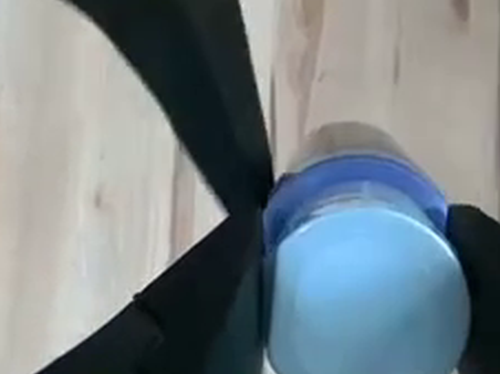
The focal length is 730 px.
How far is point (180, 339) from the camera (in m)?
0.067
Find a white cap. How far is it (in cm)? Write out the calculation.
Location: (370, 324)
Edges: (273, 308), (467, 308)
Apparent size = 467 - 273 = 194 px
Real size ≈ 2.4 cm
Distance from the camera = focal length × real size / apparent size = 730 × 2.4 / 194 = 9.0 cm
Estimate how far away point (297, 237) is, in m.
0.091
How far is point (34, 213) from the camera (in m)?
0.332
